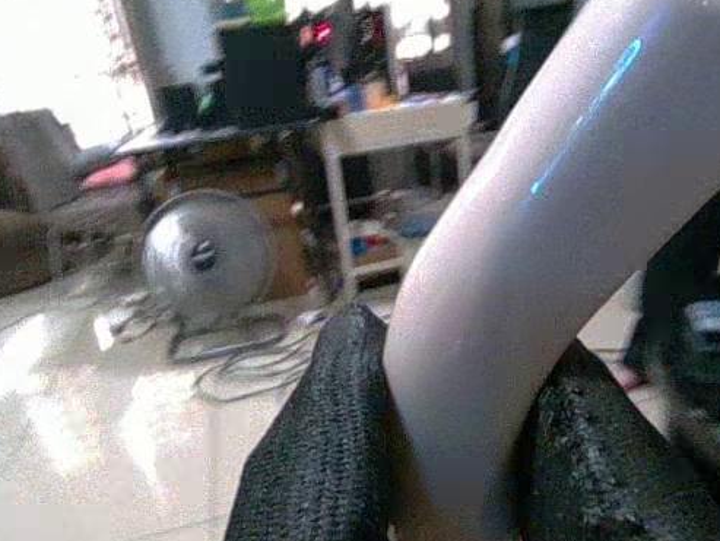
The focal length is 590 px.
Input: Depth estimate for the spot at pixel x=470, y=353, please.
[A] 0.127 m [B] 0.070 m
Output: B
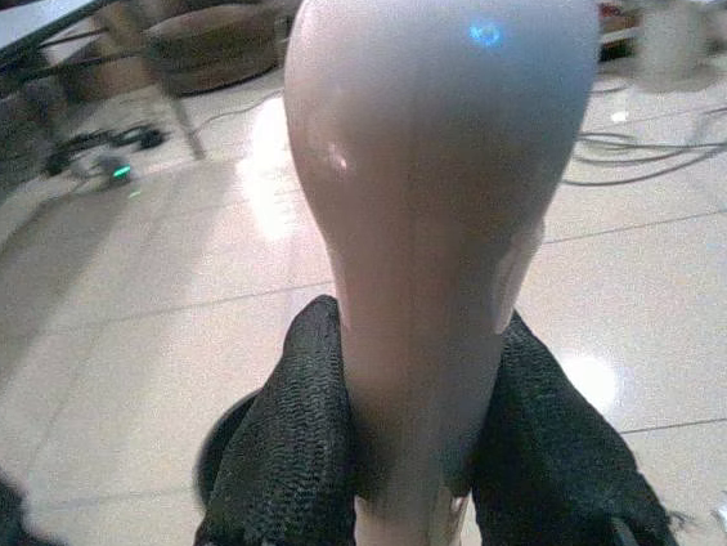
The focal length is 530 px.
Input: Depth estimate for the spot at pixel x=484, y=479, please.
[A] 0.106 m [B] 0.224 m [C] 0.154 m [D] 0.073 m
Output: D
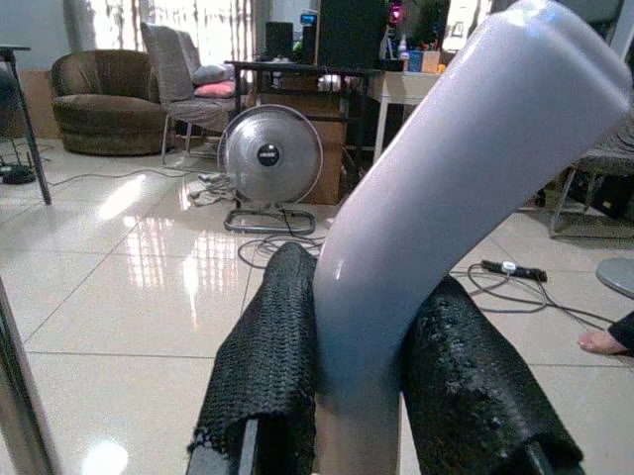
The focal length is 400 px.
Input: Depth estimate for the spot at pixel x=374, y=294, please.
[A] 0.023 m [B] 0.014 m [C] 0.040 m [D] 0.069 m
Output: D
